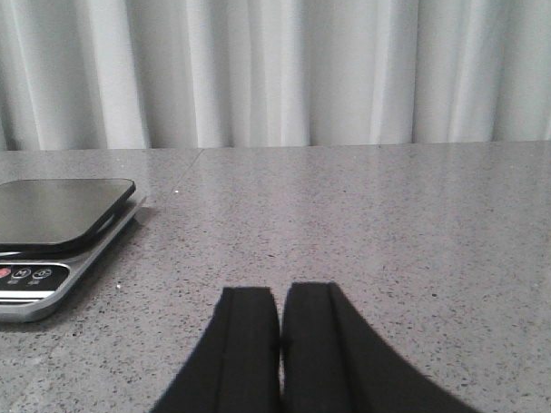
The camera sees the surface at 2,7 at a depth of 0.668 metres.
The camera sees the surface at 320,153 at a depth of 0.673 metres.
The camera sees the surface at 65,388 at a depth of 0.246 metres.
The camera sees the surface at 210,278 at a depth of 0.347 metres.
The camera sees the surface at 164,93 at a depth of 0.728 metres.
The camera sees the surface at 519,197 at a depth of 0.490 metres.
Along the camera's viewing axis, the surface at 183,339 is 0.282 metres out.
